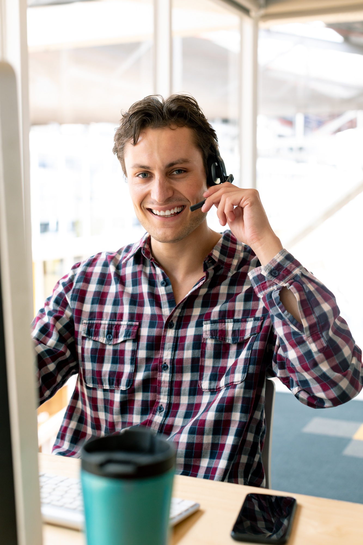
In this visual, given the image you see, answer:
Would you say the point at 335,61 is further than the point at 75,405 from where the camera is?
Yes

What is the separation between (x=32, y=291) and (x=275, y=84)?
2.44m

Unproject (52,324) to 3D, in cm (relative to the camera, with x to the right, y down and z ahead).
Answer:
(-32, 13, 136)

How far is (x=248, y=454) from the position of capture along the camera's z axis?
122cm

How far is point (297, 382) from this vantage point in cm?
117

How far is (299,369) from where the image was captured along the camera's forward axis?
1.13 metres

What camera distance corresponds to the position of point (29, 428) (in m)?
0.47

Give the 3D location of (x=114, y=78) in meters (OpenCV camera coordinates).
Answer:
(-0.30, -0.88, 2.44)

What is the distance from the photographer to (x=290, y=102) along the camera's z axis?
350 cm

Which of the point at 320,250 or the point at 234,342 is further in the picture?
the point at 320,250

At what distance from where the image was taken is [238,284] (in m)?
1.33

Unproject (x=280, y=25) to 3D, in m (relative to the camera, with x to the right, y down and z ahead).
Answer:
(0.62, -1.54, 3.38)

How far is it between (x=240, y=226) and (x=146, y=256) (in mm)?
276

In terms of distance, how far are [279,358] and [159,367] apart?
11.0 inches

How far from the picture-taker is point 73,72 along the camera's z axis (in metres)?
2.15

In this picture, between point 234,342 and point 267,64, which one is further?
point 267,64

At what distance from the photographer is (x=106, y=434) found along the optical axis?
131 cm

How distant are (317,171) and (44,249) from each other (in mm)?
2073

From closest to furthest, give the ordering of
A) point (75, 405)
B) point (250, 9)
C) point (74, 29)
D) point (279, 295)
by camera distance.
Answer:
point (279, 295) < point (75, 405) < point (74, 29) < point (250, 9)

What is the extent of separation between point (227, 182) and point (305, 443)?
7.33 ft

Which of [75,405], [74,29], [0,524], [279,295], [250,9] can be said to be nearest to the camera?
[0,524]

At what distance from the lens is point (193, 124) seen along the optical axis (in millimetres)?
1419

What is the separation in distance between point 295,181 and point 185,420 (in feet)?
8.53
